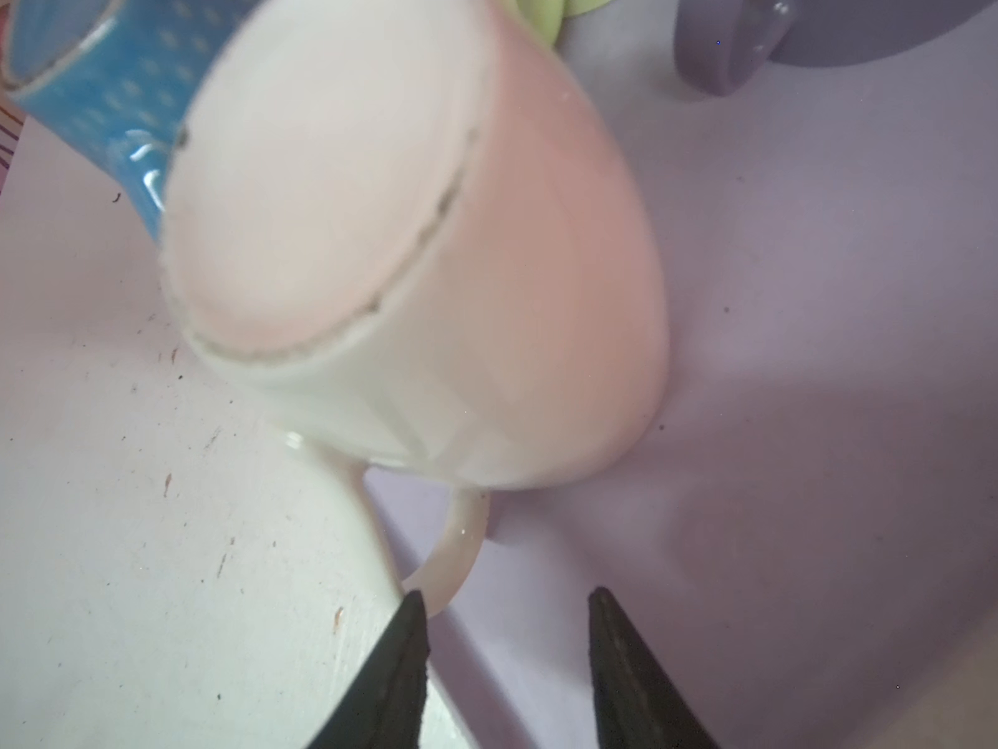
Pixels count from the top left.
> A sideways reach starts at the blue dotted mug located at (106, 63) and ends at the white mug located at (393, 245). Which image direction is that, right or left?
right
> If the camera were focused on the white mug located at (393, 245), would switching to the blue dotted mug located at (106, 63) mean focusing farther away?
yes
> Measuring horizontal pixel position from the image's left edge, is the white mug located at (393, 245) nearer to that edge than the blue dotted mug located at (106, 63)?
no
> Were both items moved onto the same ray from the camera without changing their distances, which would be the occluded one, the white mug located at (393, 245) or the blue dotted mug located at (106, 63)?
the blue dotted mug
